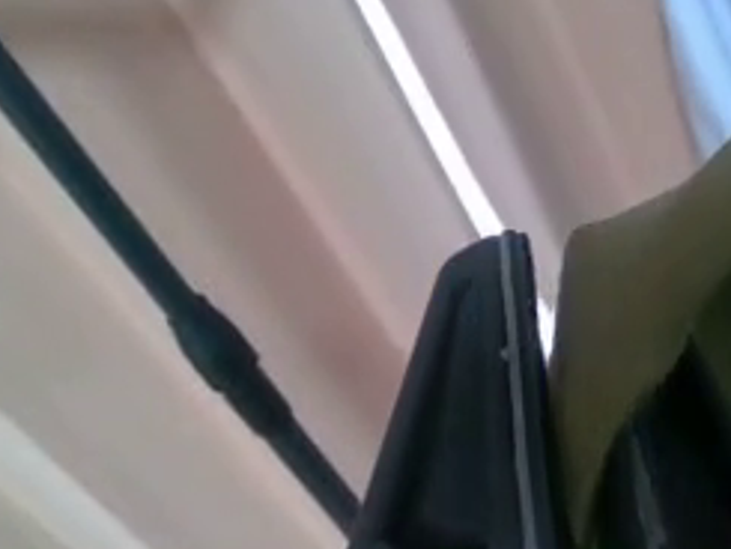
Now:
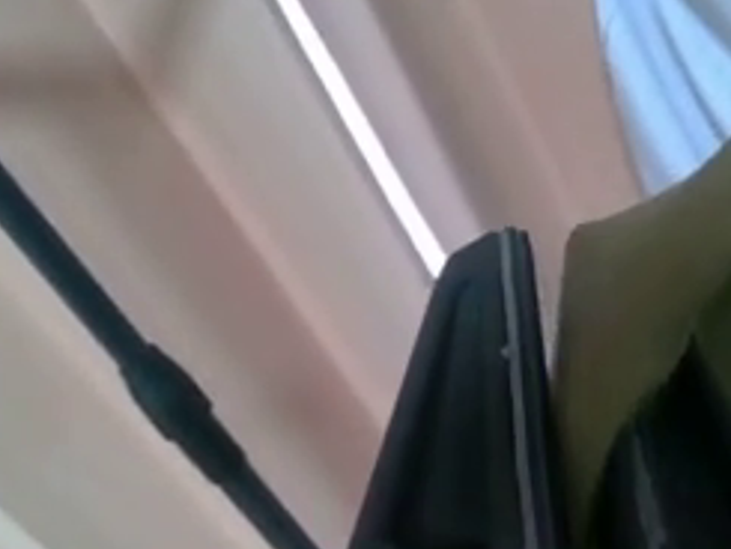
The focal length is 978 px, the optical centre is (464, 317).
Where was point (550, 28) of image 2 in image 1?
out of view
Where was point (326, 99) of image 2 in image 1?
[376, 47]
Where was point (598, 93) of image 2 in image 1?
[655, 45]
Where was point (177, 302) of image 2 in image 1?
[221, 251]
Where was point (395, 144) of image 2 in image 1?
[444, 94]
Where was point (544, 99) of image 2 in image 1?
[599, 51]
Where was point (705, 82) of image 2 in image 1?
out of view
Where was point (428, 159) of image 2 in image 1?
[478, 110]
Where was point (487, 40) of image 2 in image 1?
out of view
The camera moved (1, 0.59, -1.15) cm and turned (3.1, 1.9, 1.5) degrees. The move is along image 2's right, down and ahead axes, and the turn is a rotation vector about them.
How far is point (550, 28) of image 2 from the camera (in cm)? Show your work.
In image 1: out of view, so can't triangulate
Estimated depth ≈ 72.8 cm
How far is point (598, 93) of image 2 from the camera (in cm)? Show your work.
In image 1: (655, 45)
Lens distortion: small
Without the rotation = (655, 45) rotated by (-3.1, -1.9, -1.5) degrees = (613, 98)
Shift in x = 613 − 598 = 15 px
Pixels from centre = 613 − 464 = 149 px
Depth = (focal length × move right − pixels from centre × move ahead) / shift = (978 × 1 − 149 × (-1.15)) / 15 = (978 − (-171.35)) / 15 = 1149.35 / 15 = 76.6 cm
